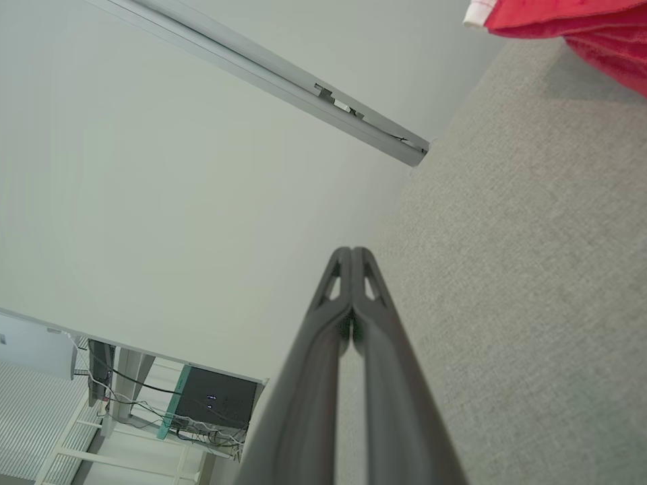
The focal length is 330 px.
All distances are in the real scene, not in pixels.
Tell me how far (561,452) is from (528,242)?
0.105 meters

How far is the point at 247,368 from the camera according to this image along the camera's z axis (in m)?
1.237

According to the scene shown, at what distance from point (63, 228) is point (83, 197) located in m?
0.130

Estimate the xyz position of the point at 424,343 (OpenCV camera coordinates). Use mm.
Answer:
(73, 73, 236)

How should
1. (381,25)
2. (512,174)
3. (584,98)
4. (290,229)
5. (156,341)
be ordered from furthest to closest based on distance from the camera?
1. (156,341)
2. (290,229)
3. (381,25)
4. (512,174)
5. (584,98)

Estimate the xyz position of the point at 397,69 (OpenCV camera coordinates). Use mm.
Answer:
(133, -316, 584)

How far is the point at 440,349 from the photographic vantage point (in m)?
0.217

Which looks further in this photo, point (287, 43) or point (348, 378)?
point (287, 43)

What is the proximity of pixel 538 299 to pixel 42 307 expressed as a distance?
1336 millimetres

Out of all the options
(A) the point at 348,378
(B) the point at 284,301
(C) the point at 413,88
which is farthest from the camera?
(B) the point at 284,301

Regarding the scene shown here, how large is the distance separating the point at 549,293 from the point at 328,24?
1.869ft

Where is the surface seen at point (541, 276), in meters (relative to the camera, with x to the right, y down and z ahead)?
(0.116, 0.018, 0.165)

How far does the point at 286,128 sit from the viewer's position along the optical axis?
676mm

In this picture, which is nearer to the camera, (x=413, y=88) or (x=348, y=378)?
(x=348, y=378)

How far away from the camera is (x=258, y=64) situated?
23.96 inches

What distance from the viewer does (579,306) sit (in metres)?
0.141

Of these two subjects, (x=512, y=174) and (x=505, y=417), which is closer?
(x=505, y=417)

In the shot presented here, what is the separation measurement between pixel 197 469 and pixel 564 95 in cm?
360.0

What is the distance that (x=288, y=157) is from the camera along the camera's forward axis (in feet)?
2.340

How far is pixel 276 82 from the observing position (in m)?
0.623

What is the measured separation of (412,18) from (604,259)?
55.3 centimetres

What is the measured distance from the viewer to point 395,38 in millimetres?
554

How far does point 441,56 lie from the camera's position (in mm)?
564
